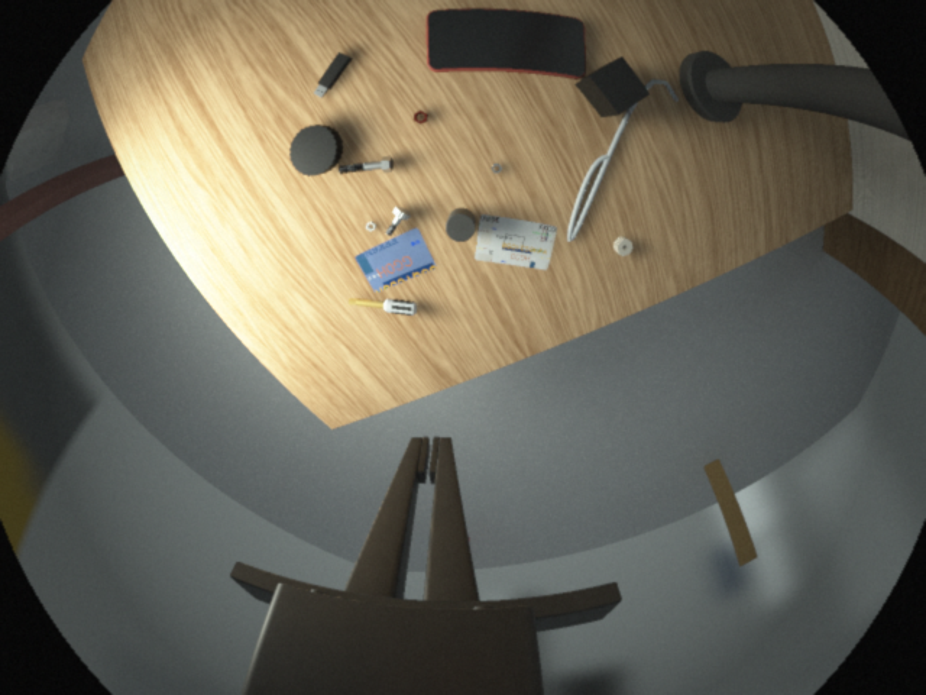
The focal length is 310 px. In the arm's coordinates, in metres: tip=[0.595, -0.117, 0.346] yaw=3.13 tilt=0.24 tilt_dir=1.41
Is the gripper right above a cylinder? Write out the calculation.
Cylinder: at (460, 225)
Where the gripper would land: (460, 237)
Error right in the picture ≈ 0.003 m
Error up in the picture ≈ 0.023 m
Picture right, in the arm's axes = (cos(yaw), sin(yaw)) = (cos(3.13), sin(3.13)) = (-1.000, 0.012)
Picture up, in the arm's axes = (-sin(yaw), cos(yaw)) = (-0.012, -1.000)
Move = error right · picture right + error up · picture up = 0.003 · (-1.000, 0.012) + 0.023 · (-0.012, -1.000) = (-0.003, -0.023) m
Goal = tip + move = (0.595, -0.117) + (-0.003, -0.023) = (0.592, -0.140) m
Distance to move = √((-0.003)² + (-0.023)²) = 0.023 m
Lined up (within 0.02 m)? 0.023 ≥ 0.02, so no
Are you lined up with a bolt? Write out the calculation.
Bolt: at (397, 222)
Where the gripper would land: (460, 237)
Error right in the picture ≈ -0.066 m
Error up in the picture ≈ 0.025 m
Picture right, in the arm's axes = (cos(yaw), sin(yaw)) = (cos(3.13), sin(3.13)) = (-1.000, 0.012)
Picture up, in the arm's axes = (-sin(yaw), cos(yaw)) = (-0.012, -1.000)
Move = error right · picture right + error up · picture up = -0.066 · (-1.000, 0.012) + 0.025 · (-0.012, -1.000) = (0.066, -0.026) m
Goal = tip + move = (0.595, -0.117) + (0.066, -0.026) = (0.661, -0.143) m
Distance to move = √(0.066² + (-0.026)²) = 0.071 m
Lined up (within 0.02 m)? 0.071 ≥ 0.02, so no
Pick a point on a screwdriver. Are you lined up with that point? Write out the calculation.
Screwdriver: at (389, 306)
Where the gripper would land: (460, 237)
Error right in the picture ≈ -0.087 m
Error up in the picture ≈ -0.076 m
Picture right, in the arm's axes = (cos(yaw), sin(yaw)) = (cos(3.13), sin(3.13)) = (-1.000, 0.012)
Picture up, in the arm's axes = (-sin(yaw), cos(yaw)) = (-0.012, -1.000)
Move = error right · picture right + error up · picture up = -0.087 · (-1.000, 0.012) + (-0.076) · (-0.012, -1.000) = (0.088, 0.075) m
Goal = tip + move = (0.595, -0.117) + (0.088, 0.075) = (0.683, -0.042) m
Distance to move = √(0.088² + 0.075²) = 0.116 m
Lined up (within 0.02 m)? 0.116 ≥ 0.02, so no
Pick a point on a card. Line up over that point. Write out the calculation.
Card: at (514, 242)
Where the gripper would land: (460, 237)
Error right in the picture ≈ 0.060 m
Error up in the picture ≈ -0.005 m
Picture right, in the arm's axes = (cos(yaw), sin(yaw)) = (cos(3.13), sin(3.13)) = (-1.000, 0.012)
Picture up, in the arm's axes = (-sin(yaw), cos(yaw)) = (-0.012, -1.000)
Move = error right · picture right + error up · picture up = 0.060 · (-1.000, 0.012) + (-0.005) · (-0.012, -1.000) = (-0.060, 0.006) m
Goal = tip + move = (0.595, -0.117) + (-0.060, 0.006) = (0.535, -0.111) m
Distance to move = √((-0.060)² + 0.006²) = 0.060 m
Lined up before moving (within 0.02 m)? 0.060 ≥ 0.02, so no
